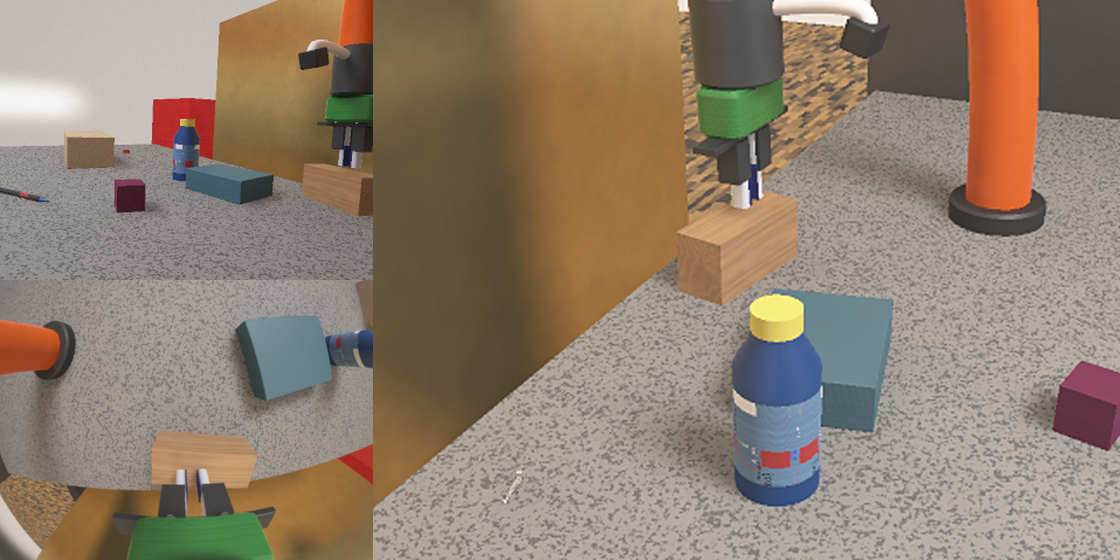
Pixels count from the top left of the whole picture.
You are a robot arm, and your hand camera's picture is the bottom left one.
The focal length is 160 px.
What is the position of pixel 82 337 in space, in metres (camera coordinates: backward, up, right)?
(-0.171, 0.116, -0.145)

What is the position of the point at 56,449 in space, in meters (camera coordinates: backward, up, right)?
(-0.216, -0.050, -0.227)

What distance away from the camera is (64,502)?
1346 millimetres

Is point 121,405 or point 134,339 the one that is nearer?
point 134,339

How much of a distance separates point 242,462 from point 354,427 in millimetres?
307

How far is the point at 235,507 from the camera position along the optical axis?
519mm

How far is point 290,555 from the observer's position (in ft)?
0.901

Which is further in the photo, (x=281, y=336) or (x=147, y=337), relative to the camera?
(x=147, y=337)

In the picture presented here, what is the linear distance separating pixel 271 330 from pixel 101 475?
1.018 ft

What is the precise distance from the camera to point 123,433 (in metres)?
0.209

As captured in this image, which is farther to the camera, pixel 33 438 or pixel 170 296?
pixel 33 438

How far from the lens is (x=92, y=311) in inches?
6.37

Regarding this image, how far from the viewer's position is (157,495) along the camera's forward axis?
2.069 feet

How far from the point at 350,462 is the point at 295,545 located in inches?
48.86

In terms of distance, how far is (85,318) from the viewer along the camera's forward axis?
164 mm

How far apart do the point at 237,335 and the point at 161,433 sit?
0.154 meters

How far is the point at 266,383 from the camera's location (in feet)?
0.513
